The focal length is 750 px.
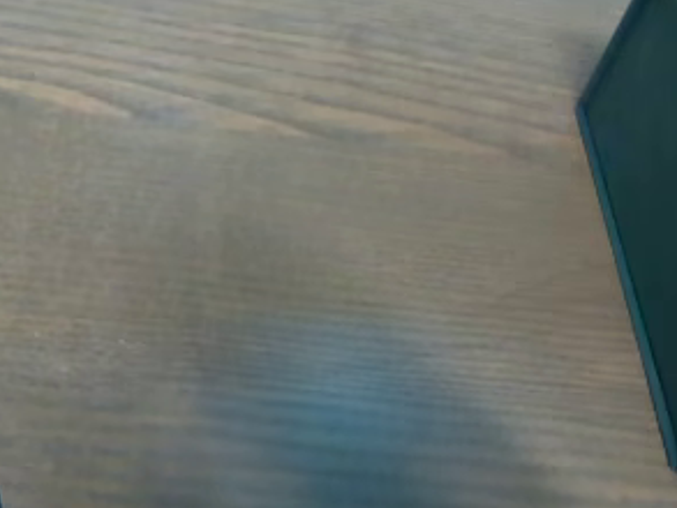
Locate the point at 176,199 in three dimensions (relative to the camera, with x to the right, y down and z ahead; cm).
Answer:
(-6.0, -2.0, 27.9)

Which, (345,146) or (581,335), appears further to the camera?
(345,146)

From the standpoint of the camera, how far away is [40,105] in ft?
0.97

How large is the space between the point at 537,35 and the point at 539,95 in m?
0.05

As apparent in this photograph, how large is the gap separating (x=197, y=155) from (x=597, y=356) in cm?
16.7

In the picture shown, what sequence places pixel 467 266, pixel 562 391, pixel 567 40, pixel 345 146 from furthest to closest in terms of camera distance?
1. pixel 567 40
2. pixel 345 146
3. pixel 467 266
4. pixel 562 391

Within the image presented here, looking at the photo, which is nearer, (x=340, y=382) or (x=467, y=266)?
(x=340, y=382)

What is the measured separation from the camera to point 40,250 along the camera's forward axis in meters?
0.26

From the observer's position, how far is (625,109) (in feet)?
0.98

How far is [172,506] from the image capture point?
0.694 ft

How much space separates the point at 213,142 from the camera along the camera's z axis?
0.30 meters

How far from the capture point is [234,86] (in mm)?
323

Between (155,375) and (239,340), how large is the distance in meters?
0.03

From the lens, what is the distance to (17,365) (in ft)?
0.75

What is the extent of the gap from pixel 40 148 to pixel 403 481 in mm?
179

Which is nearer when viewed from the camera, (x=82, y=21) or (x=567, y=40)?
(x=82, y=21)

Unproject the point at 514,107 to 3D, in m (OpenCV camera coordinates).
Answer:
(0.082, -0.069, 0.348)

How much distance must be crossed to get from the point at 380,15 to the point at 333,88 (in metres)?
0.07

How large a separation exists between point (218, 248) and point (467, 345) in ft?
0.31

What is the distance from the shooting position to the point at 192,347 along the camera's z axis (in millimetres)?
242

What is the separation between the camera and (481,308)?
0.895 feet

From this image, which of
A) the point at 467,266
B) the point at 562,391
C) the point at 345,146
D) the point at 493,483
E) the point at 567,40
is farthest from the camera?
the point at 567,40

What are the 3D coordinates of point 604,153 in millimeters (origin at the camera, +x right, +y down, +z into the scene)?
(113, -43, 316)
